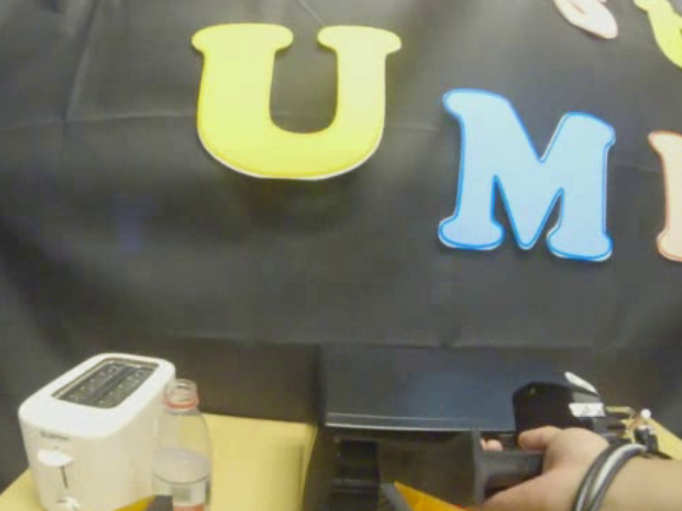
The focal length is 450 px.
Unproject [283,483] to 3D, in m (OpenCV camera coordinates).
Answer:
(-0.069, 0.355, 0.529)

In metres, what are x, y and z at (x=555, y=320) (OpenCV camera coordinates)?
(0.411, 0.125, 0.763)

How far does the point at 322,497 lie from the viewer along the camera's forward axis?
0.379m

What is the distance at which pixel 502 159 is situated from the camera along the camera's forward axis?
737mm

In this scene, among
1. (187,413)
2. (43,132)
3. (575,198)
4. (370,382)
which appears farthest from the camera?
(575,198)

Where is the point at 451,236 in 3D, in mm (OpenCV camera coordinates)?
(189, -40, 743)

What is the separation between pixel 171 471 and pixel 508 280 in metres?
0.633

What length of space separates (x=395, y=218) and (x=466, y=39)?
0.427 meters

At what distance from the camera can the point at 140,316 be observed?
0.686m

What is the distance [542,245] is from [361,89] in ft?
1.431

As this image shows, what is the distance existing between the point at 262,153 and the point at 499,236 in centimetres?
43.1

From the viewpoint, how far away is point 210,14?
663mm

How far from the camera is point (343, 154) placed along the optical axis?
2.291 ft

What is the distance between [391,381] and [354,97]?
0.504 metres

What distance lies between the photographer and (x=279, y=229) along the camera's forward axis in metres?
0.696

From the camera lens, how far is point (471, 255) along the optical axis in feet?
2.423

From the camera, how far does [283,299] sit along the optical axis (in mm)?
711

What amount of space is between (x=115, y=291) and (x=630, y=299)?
987 mm

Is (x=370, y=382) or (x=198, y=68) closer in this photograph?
(x=370, y=382)

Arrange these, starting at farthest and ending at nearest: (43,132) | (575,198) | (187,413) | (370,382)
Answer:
1. (575,198)
2. (43,132)
3. (370,382)
4. (187,413)

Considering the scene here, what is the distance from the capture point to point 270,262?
700 millimetres

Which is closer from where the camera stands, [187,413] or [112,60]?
[187,413]

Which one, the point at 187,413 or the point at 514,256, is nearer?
the point at 187,413
